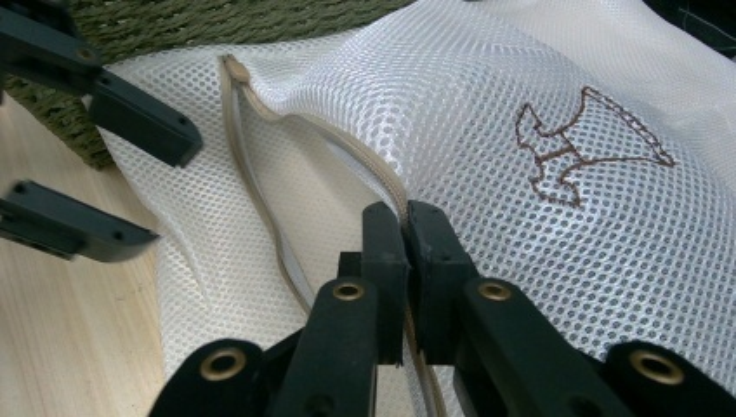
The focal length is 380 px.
1. Is the surface at (533, 277) nearer to the point the photo was taken from than the surface at (554, 160)? Return a boolean.
true
2. Is the surface at (453, 115) nearer to the point the photo was taken from than the surface at (195, 324)? Return a boolean.
true
3. Is the surface at (242, 294) nearer to the point the photo was taken from than the surface at (384, 98)? Return a boolean.
false
